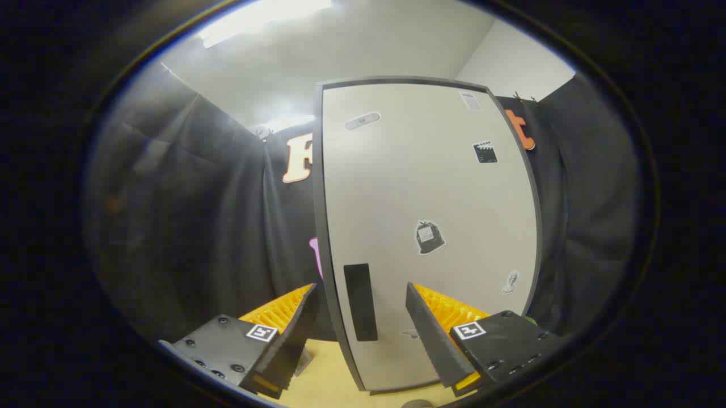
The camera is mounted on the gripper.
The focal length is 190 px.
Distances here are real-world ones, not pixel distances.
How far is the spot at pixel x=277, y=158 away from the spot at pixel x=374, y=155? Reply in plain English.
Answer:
About 82.8 cm.
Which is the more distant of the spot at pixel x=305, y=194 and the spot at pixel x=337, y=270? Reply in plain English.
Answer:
The spot at pixel x=305, y=194 is deeper.
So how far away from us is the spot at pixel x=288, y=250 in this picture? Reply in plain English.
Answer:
About 72.8 cm.
